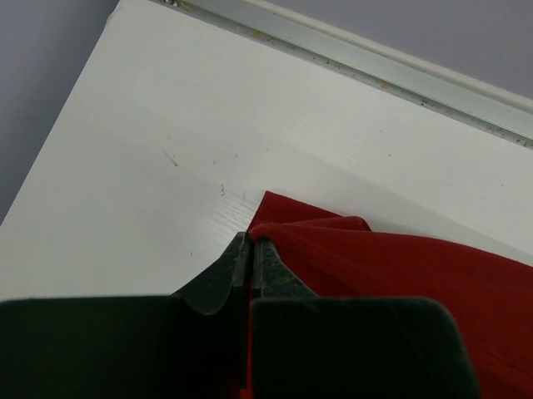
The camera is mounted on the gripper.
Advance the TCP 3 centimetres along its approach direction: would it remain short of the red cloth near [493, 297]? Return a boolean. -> false
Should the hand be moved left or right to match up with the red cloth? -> right
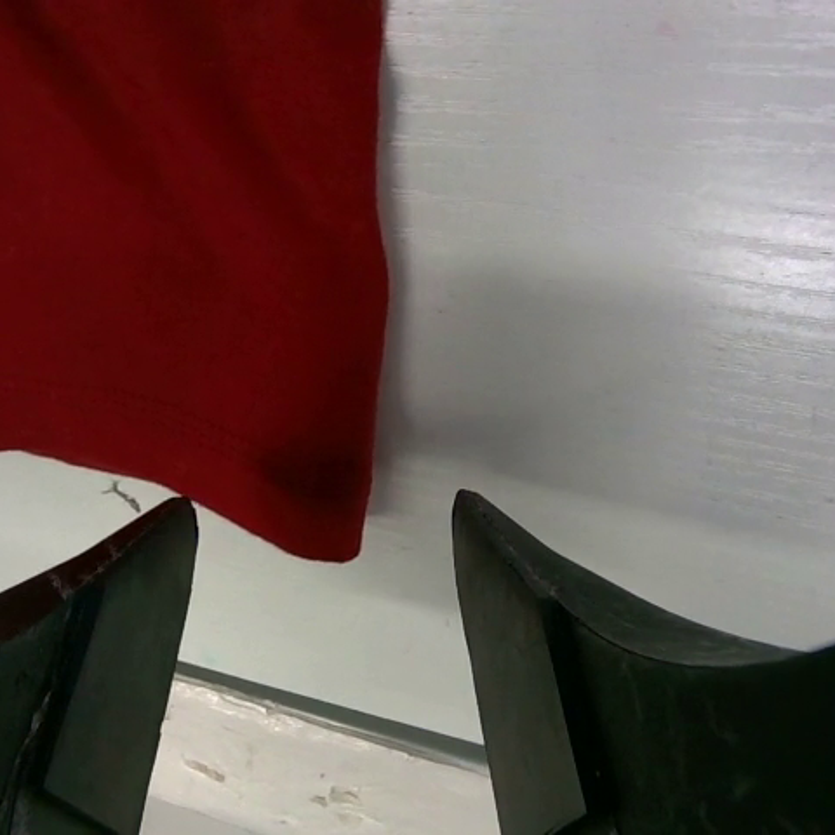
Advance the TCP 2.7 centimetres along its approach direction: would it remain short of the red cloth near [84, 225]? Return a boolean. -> true
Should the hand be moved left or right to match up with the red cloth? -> left
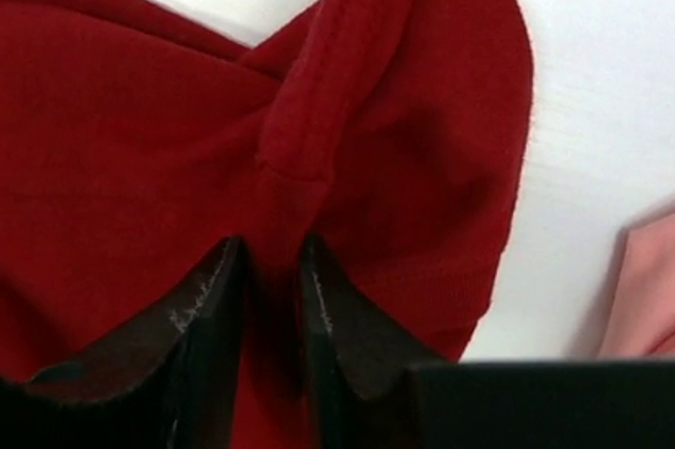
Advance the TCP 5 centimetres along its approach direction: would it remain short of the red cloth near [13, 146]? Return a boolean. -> false
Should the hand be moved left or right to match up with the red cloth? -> left
